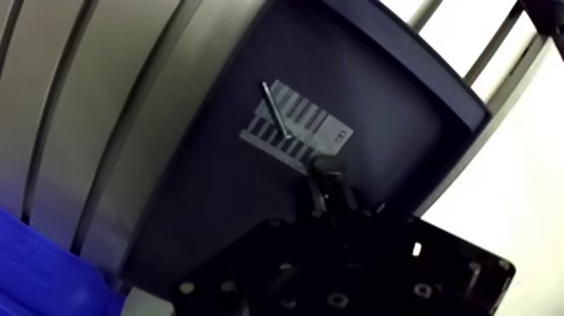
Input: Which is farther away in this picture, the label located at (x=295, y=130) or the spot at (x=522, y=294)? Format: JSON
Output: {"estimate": "spot at (x=522, y=294)"}
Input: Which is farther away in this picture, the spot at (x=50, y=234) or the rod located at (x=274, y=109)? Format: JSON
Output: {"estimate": "spot at (x=50, y=234)"}
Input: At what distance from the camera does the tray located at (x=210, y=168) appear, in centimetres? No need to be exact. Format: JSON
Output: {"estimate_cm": 18}
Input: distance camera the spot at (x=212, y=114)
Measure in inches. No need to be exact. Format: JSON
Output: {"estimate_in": 6}
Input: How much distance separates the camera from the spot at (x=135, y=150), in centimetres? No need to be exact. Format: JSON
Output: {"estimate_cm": 17}
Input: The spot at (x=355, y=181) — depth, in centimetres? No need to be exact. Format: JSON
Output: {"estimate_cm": 18}
